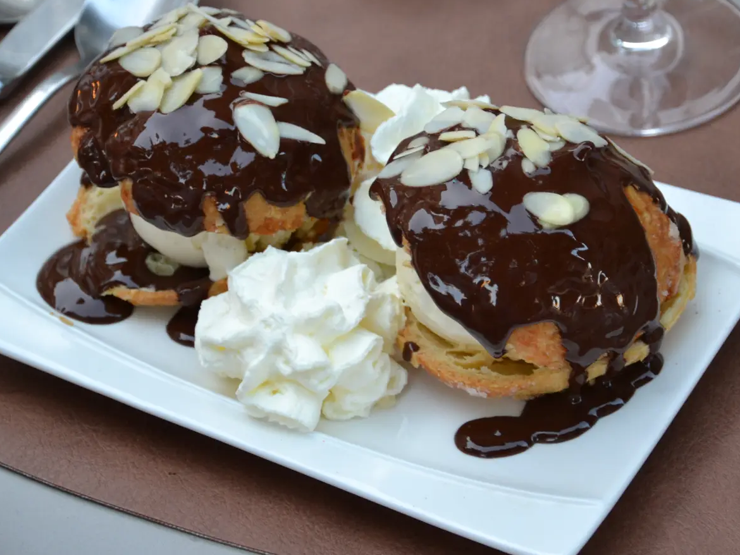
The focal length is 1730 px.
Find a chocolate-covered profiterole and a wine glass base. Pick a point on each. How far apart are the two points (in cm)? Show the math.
Chocolate-covered profiterole: pixel (534, 255), depth ≈ 43.3 cm
Wine glass base: pixel (644, 67), depth ≈ 56.9 cm
Offset in the image plane ≈ 7.4 cm
Depth offset = 56.9 - 43.3 = 13.6 cm
Distance = √(offset in the image plane² + depth offset²) = √(7.4² + 13.6²) = 15.5 cm
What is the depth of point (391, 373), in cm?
46.2
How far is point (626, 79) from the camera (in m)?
0.566
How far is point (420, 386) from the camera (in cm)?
46.7
